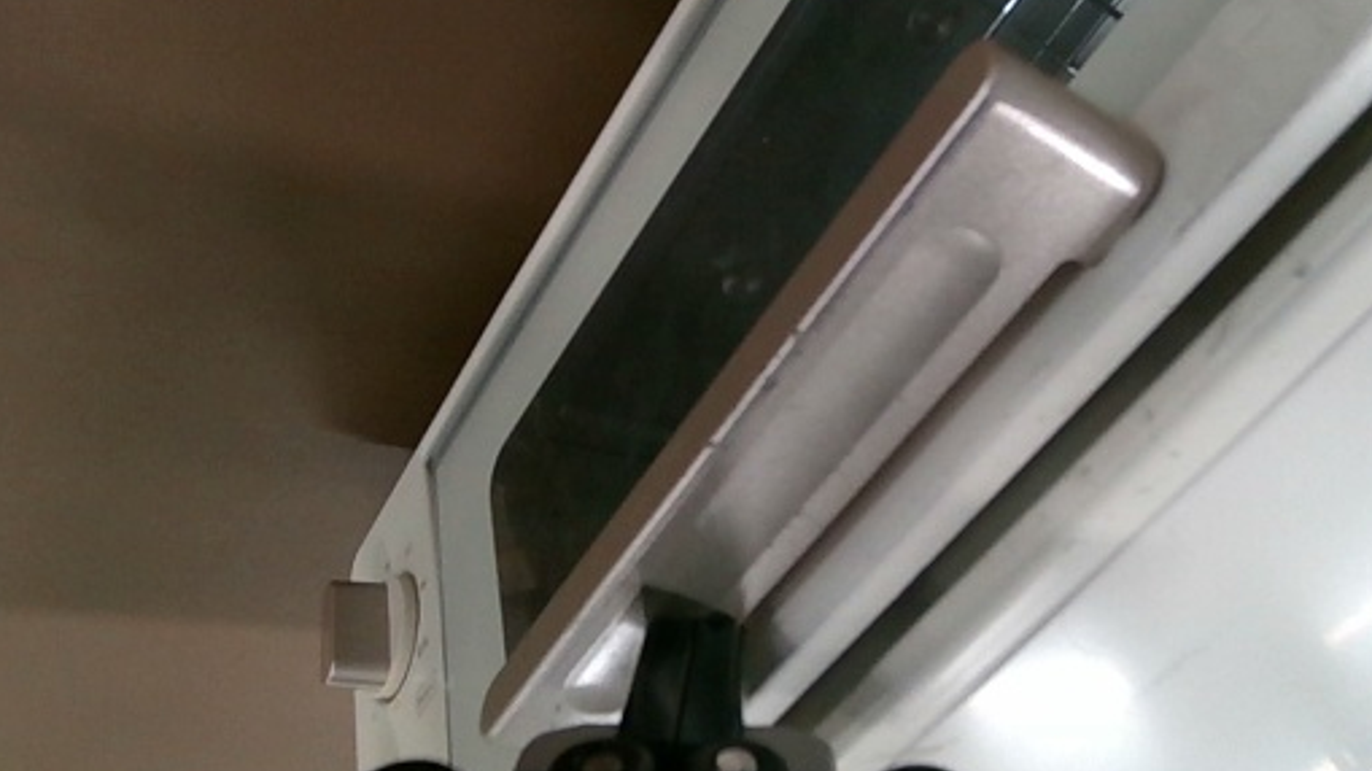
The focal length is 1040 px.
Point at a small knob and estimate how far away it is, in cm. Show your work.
Pixel: (370, 621)
Endpoints: (369, 583), (369, 688)
Size in the image = 688 - 583 = 105 px
Real size ≈ 3.1 cm
Distance from the camera = focal length × real size / size in the image = 1040 × 3.1 / 105 = 30.7 cm
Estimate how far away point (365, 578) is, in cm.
33.7
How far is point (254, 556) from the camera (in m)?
0.380
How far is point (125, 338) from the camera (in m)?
0.303
